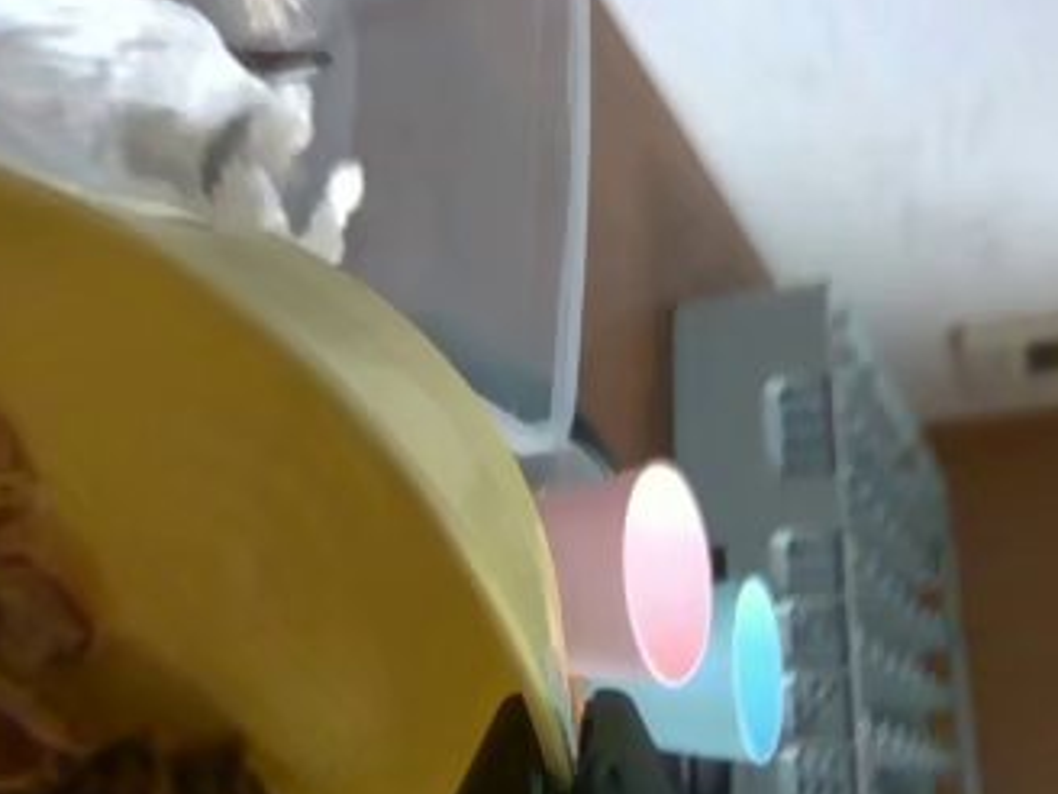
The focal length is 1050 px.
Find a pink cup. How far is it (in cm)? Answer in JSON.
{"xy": [662, 585], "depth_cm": 39.5}
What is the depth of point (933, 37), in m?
0.681
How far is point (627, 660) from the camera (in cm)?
34.9
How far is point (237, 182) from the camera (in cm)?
29.1
